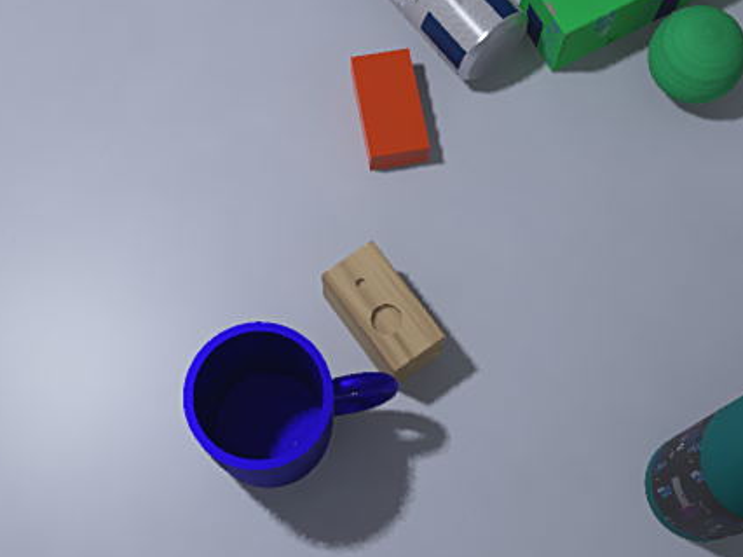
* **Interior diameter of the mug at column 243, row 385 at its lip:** 0.06m
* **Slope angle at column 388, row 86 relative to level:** 0°
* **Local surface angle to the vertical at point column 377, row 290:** 90°
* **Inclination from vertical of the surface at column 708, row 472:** 2°
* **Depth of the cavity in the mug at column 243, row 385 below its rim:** 0.09m
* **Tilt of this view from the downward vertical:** 17°
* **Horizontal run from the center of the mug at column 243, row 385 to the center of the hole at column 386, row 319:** 0.08m
